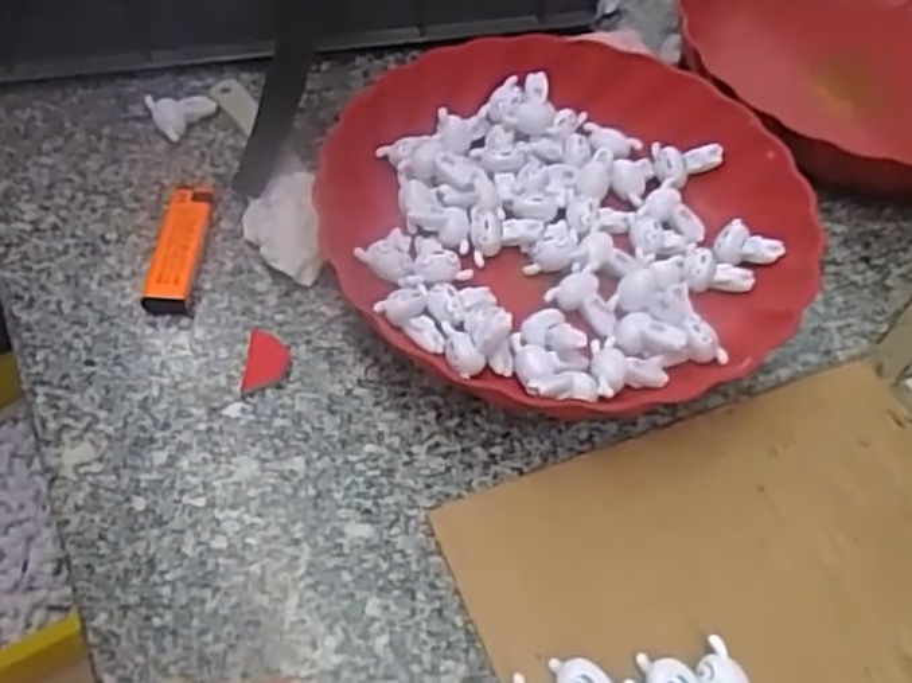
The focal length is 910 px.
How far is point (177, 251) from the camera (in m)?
0.464
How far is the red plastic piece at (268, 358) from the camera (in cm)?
43.8
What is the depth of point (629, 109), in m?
0.443
